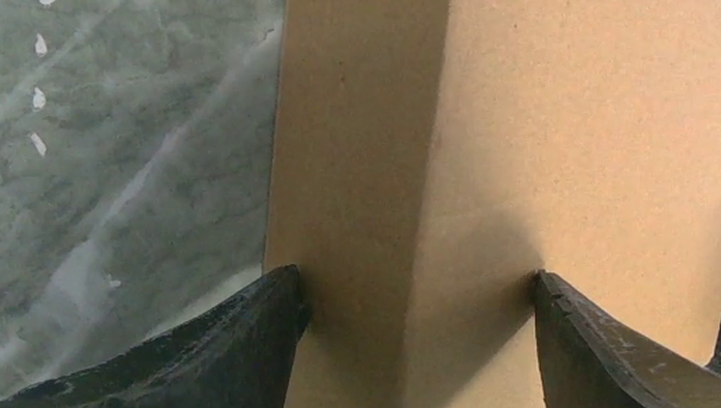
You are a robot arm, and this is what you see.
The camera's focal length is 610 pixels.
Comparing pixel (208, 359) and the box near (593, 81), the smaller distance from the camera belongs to pixel (208, 359).
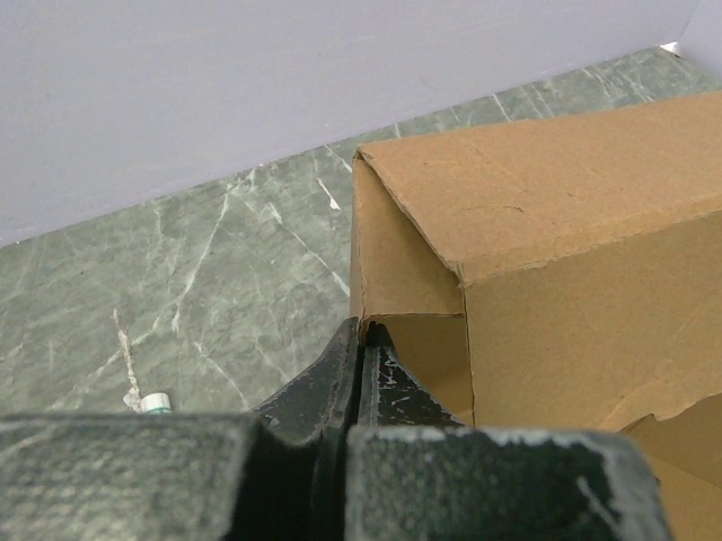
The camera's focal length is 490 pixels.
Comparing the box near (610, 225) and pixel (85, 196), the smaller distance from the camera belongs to the box near (610, 225).
